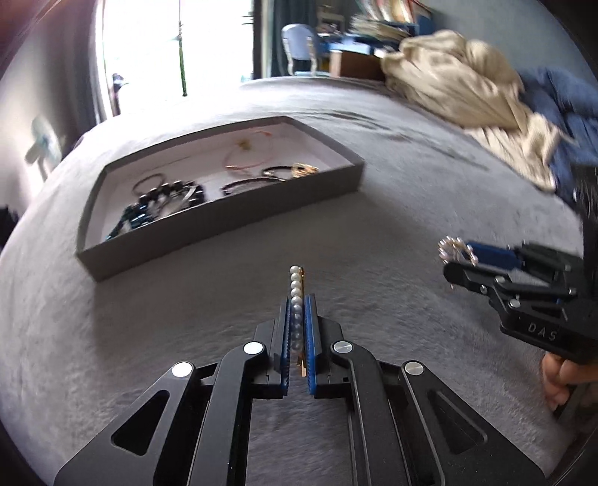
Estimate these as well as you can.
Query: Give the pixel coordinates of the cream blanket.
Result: (x=455, y=82)
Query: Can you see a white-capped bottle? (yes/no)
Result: no
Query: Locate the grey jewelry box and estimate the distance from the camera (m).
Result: (x=224, y=221), 0.179 meters
